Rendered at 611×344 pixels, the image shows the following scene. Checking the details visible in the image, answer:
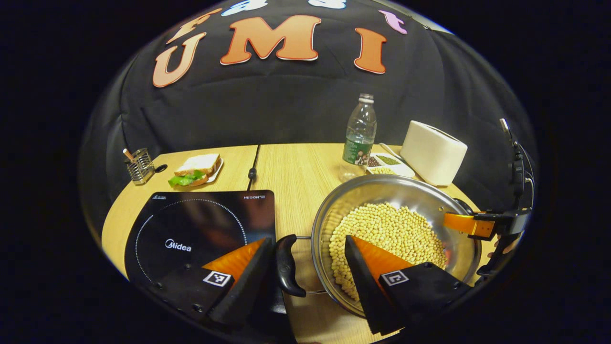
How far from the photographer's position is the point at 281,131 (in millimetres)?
572

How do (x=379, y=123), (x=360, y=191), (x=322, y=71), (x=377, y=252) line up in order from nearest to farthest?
1. (x=377, y=252)
2. (x=360, y=191)
3. (x=322, y=71)
4. (x=379, y=123)

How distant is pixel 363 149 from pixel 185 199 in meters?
0.383

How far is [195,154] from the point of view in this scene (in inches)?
19.19

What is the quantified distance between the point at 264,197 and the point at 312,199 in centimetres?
10.9

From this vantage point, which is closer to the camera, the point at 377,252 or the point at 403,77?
the point at 377,252

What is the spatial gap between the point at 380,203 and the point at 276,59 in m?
0.582

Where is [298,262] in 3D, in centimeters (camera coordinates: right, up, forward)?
(-0.9, -14.6, 18.6)

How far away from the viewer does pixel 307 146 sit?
557mm

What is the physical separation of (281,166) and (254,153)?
140mm

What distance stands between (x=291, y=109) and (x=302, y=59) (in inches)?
8.96

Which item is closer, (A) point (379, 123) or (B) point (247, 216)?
(B) point (247, 216)

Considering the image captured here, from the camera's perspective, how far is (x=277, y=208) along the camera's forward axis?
28.3 centimetres

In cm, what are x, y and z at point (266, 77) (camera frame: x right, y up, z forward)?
(-13.3, 37.6, 41.8)

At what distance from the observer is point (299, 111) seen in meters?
0.527

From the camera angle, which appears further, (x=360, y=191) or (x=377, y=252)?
(x=360, y=191)

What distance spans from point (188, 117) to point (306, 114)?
1.659ft

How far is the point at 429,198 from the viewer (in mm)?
220

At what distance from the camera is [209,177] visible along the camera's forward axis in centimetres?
33.6

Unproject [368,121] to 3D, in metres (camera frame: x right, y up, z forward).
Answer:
(0.137, 0.125, 0.290)

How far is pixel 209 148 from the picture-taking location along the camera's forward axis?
526 mm

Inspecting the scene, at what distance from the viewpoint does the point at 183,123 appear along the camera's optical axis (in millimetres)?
470

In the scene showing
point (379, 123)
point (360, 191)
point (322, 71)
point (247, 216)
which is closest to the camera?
point (247, 216)
